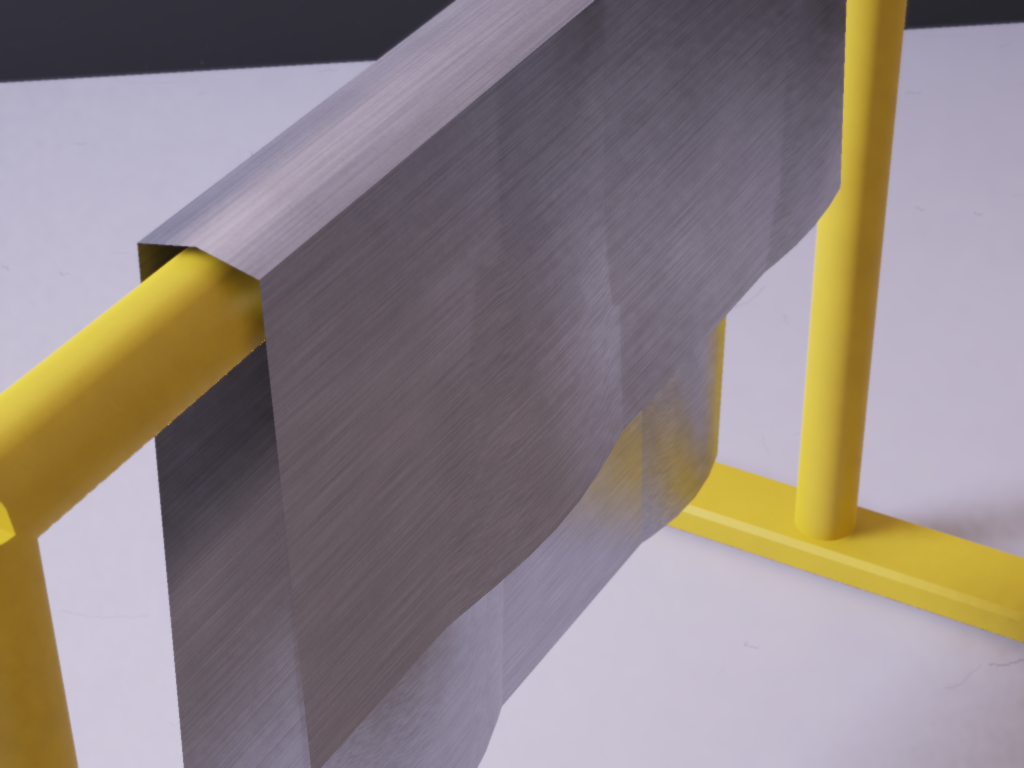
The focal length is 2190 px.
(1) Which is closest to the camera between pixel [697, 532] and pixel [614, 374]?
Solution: Pixel [614, 374]
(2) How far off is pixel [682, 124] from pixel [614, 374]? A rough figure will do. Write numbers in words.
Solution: Two inches
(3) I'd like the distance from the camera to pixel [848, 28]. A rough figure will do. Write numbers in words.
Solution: Twenty-four inches
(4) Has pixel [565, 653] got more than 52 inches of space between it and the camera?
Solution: No
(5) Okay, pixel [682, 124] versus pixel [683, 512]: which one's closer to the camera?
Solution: Pixel [682, 124]
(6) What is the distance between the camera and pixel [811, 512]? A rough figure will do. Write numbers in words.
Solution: Twenty-eight inches
